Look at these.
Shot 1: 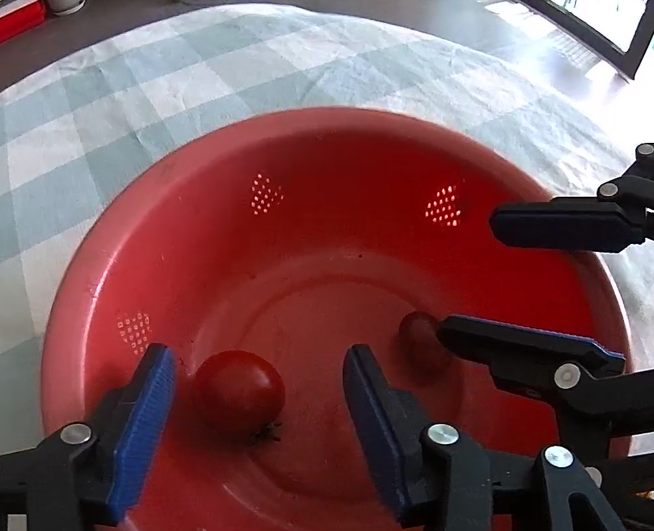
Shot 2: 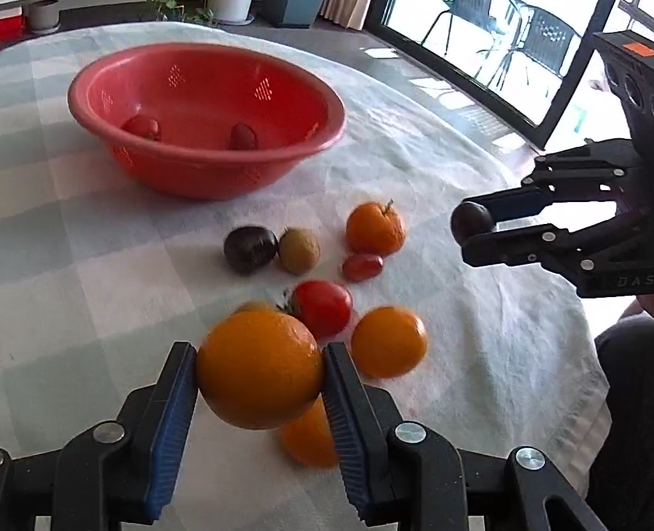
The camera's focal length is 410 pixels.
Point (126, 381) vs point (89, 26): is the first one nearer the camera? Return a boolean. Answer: True
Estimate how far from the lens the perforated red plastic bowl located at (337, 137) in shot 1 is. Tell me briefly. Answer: The depth is 6.5 inches.
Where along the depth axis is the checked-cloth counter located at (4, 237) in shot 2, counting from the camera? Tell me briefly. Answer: About 7.5 inches.
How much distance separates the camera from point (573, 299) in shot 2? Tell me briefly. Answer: The depth is 12.7 inches.
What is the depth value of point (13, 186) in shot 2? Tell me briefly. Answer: The depth is 8.6 inches.
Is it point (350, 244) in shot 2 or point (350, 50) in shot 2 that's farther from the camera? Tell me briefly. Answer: Point (350, 50) in shot 2 is the more distant one.
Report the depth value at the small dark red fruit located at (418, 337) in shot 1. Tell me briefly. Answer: Close to 6.3 inches.
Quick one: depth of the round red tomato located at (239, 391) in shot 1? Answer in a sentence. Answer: The round red tomato located at (239, 391) in shot 1 sits about 5.1 inches away.
